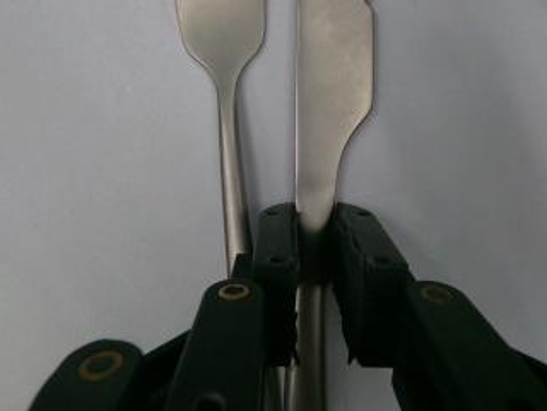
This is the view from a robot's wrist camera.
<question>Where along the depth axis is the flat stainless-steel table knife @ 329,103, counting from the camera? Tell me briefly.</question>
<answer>Close to 4.0 inches.</answer>
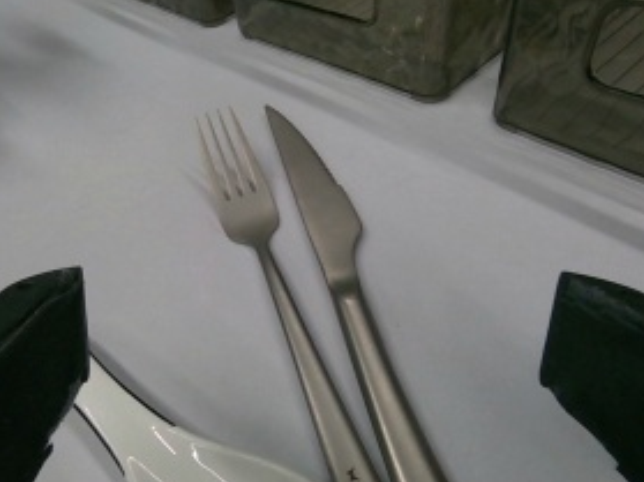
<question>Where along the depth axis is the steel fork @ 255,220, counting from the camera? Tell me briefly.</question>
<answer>Close to 8.0 inches.</answer>
